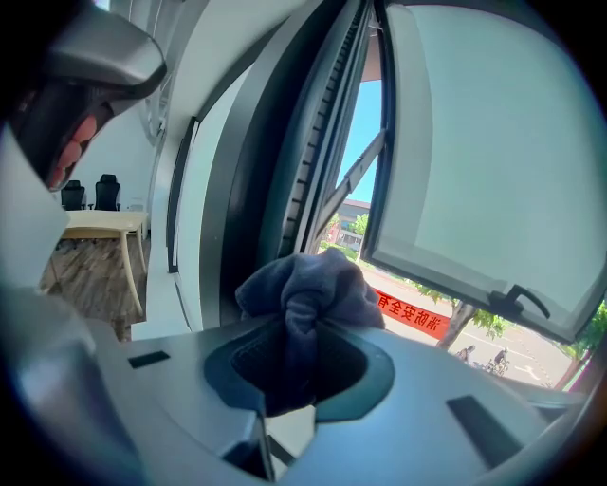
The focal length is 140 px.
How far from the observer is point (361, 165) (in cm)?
19.4

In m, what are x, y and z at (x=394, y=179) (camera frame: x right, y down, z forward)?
(0.212, -0.150, 0.292)

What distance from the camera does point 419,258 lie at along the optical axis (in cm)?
30.6

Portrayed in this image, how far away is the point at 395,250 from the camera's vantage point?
34.2cm

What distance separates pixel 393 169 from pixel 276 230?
326 mm

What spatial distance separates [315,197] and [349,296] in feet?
0.28

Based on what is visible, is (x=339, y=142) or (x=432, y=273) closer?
(x=339, y=142)

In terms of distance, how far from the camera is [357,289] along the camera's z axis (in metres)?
0.10

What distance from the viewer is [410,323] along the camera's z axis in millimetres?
2848

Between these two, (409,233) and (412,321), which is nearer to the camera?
(409,233)

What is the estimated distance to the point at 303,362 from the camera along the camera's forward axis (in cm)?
9.0

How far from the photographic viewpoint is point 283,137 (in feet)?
0.34

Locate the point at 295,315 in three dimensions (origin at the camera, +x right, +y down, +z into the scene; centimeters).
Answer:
(-0.6, 5.0, 9.3)

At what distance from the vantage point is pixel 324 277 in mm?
98

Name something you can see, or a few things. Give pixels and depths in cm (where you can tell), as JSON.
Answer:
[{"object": "cloth", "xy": [309, 285], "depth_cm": 9.5}, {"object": "post", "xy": [251, 208]}]

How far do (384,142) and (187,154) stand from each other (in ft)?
5.18

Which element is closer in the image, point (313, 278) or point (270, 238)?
point (313, 278)

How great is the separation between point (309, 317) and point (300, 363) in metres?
0.04
